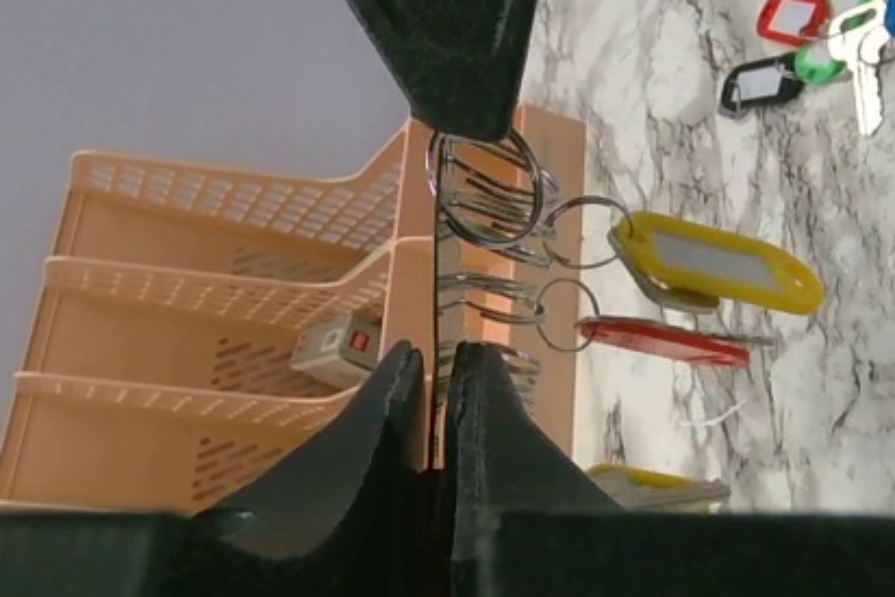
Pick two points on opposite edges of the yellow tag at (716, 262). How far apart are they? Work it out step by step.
Real size ≈ 1.4 cm
Endpoints: (708, 298), (724, 233)
Size in pixels = √((724 - 708)² + (298 - 233)²) = 67 px
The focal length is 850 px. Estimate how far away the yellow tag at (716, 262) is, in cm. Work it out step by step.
Distance from the camera = focal length · real size / size in pixels = 850 · 1.4 / 67 = 17.8 cm
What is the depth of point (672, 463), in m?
0.37
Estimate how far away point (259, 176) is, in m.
0.62
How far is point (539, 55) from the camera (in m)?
0.59
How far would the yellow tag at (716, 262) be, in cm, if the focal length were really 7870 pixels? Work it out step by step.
Distance from the camera = focal length · real size / size in pixels = 7870 · 1.4 / 67 = 164.4 cm
